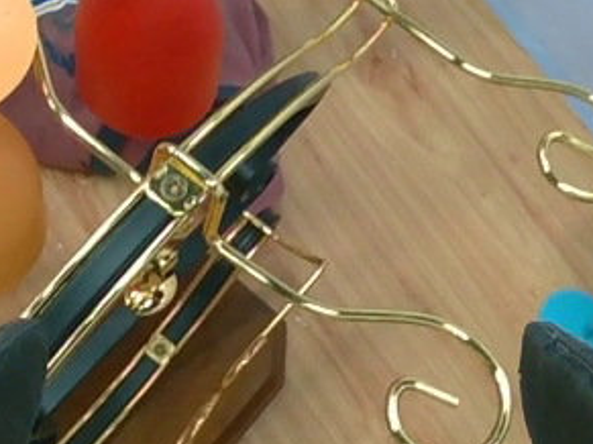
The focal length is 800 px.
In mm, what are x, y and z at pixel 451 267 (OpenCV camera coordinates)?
(120, 36, 611)

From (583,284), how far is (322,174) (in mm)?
234

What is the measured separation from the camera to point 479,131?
2.239ft

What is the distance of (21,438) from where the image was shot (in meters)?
0.139

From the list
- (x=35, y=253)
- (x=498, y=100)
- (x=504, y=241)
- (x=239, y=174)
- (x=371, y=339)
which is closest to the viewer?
(x=239, y=174)

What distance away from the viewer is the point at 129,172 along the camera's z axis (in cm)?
27.1

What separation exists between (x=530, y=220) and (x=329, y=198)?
17.7 centimetres

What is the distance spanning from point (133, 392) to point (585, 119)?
1.598 feet

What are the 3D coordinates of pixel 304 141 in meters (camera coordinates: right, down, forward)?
(0.007, -0.063, 0.624)

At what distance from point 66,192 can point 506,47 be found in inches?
16.83

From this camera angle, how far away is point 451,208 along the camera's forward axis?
2.087 feet

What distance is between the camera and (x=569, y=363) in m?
0.123

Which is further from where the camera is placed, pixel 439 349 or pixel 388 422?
pixel 439 349

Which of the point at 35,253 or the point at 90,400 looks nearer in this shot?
the point at 35,253

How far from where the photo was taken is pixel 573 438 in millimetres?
120

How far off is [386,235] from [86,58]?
0.277m

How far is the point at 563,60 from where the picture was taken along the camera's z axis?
72.8cm

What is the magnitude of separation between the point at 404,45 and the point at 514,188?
0.522 ft

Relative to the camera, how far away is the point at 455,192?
0.645 m

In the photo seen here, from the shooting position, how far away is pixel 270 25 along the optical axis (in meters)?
0.663

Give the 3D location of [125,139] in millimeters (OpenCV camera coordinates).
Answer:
(-111, -54, 521)

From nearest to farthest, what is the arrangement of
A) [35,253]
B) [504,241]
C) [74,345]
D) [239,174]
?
1. [74,345]
2. [239,174]
3. [35,253]
4. [504,241]

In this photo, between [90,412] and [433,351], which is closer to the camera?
[90,412]
